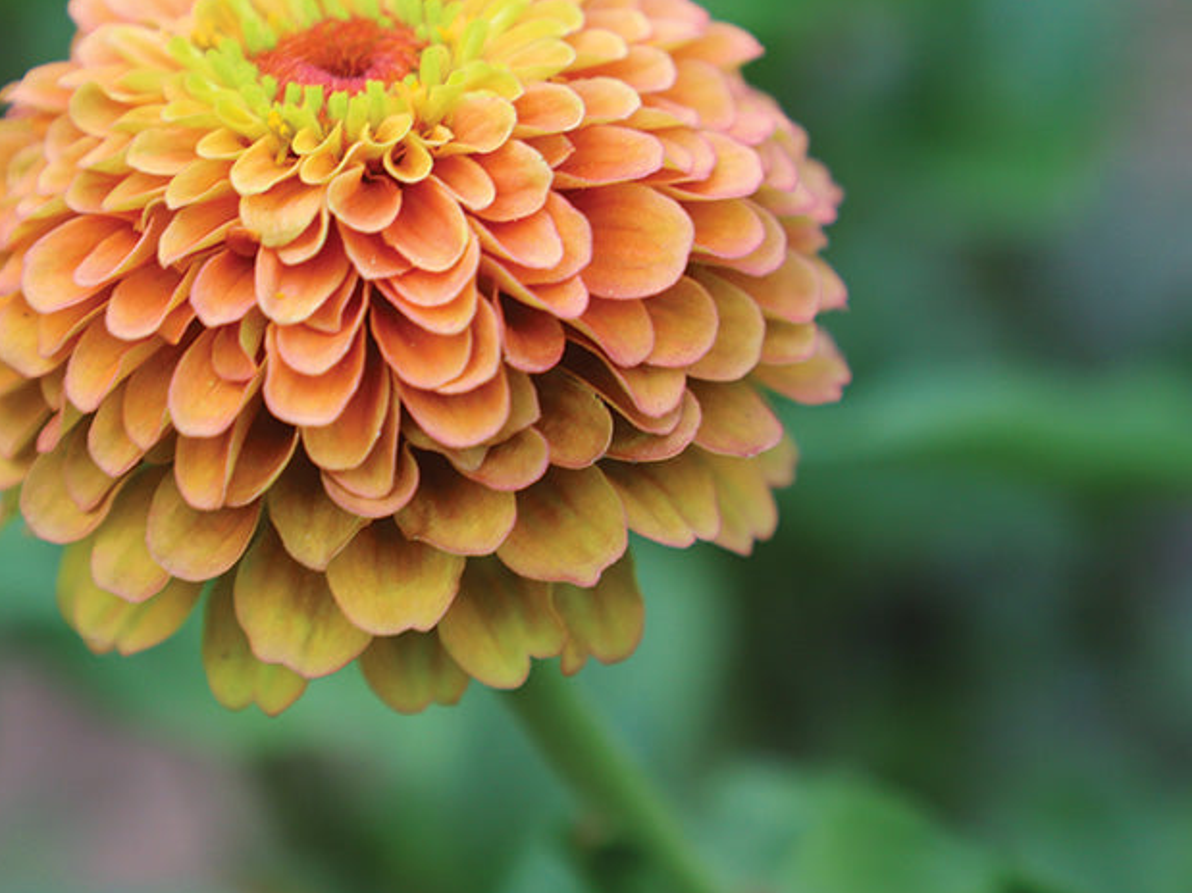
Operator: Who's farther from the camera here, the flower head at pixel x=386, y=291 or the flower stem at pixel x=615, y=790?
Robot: The flower stem
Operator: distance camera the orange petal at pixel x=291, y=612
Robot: About 18.0 centimetres
